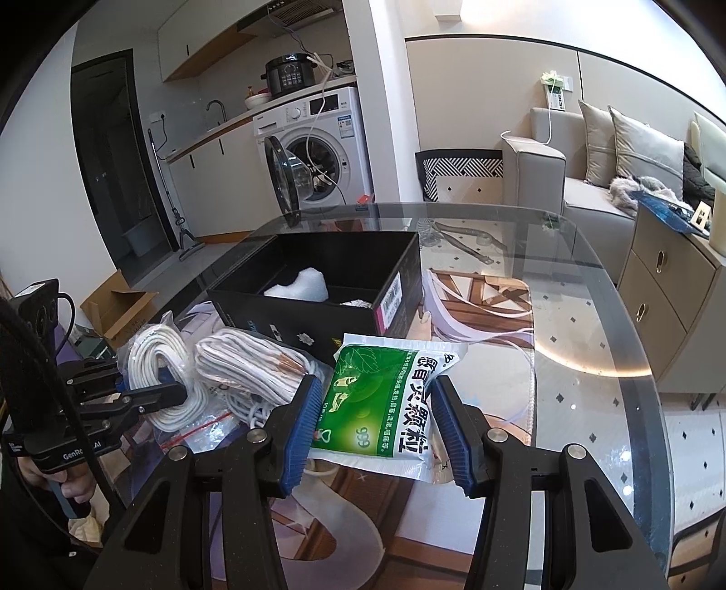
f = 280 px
<question>please estimate depth for pixel <386, 95>
Use inches. Roughly is fine.</question>
<answer>37 inches</answer>
<question>please estimate depth for pixel <449, 283>
Use inches. Roughly is fine.</question>
<answer>12 inches</answer>
<question>please estimate depth for pixel <223, 182>
Use inches. Roughly is fine.</question>
<answer>62 inches</answer>
